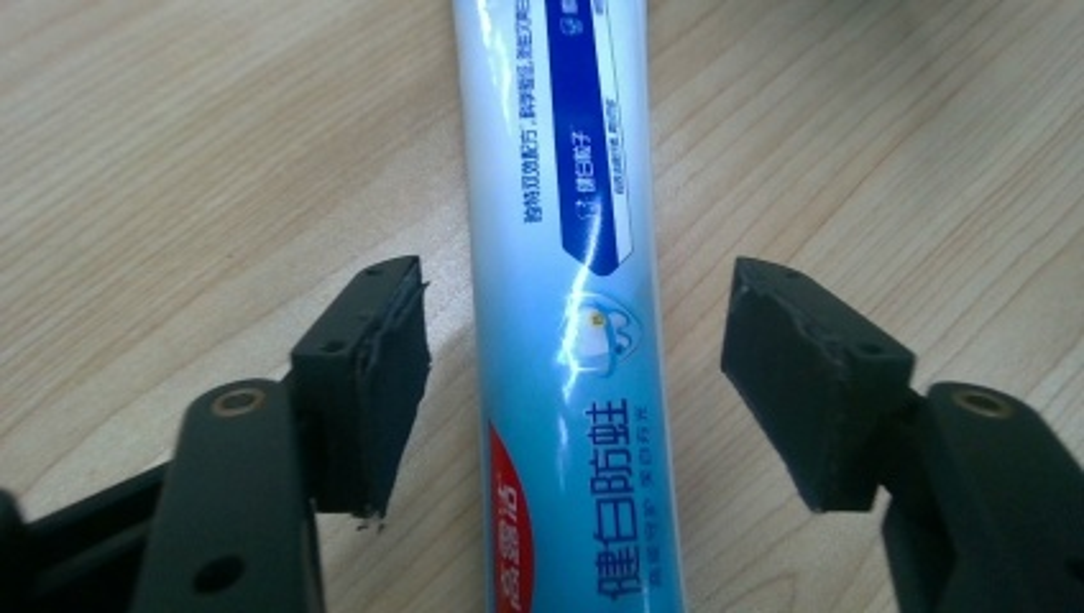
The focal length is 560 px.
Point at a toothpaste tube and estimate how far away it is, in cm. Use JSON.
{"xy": [566, 307], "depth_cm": 10.5}
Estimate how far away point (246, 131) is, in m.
0.14
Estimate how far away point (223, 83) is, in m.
0.14
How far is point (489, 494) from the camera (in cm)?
10.5
